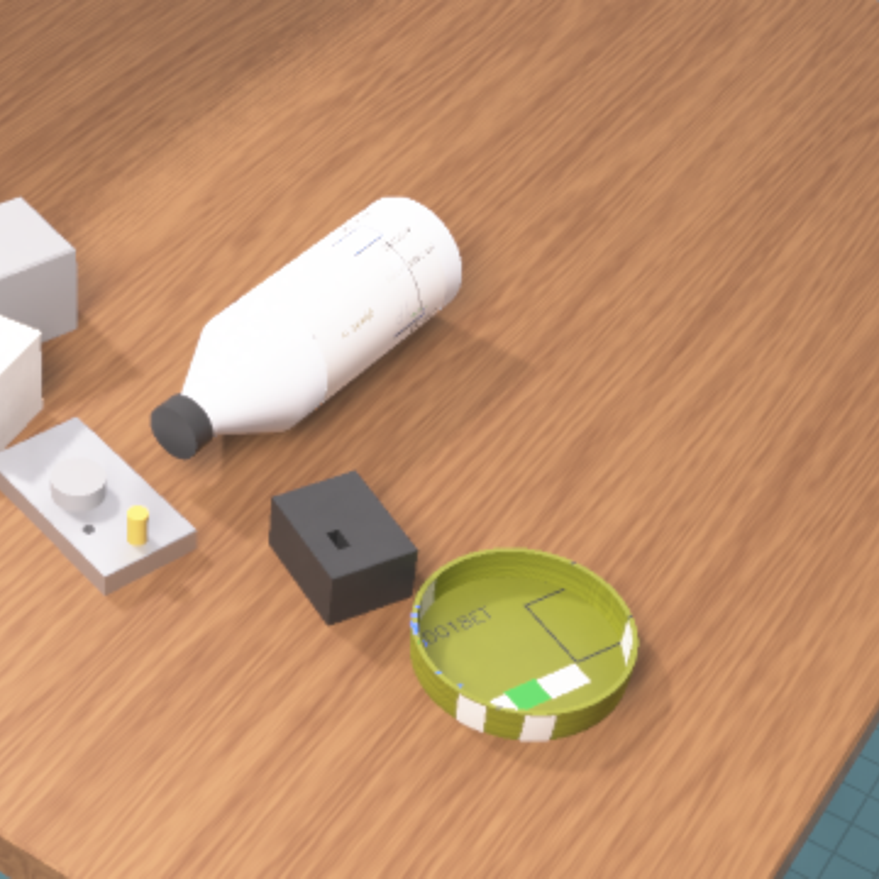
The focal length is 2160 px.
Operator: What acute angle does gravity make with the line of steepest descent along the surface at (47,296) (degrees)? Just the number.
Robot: 0
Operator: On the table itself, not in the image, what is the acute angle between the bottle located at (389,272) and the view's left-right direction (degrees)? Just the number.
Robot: 54
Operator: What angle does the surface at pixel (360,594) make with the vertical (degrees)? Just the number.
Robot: 0
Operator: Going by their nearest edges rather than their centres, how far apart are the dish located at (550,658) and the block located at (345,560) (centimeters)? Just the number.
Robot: 0.8
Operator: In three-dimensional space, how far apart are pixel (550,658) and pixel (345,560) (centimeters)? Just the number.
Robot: 10.5
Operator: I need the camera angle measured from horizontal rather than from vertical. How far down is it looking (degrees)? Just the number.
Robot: 42
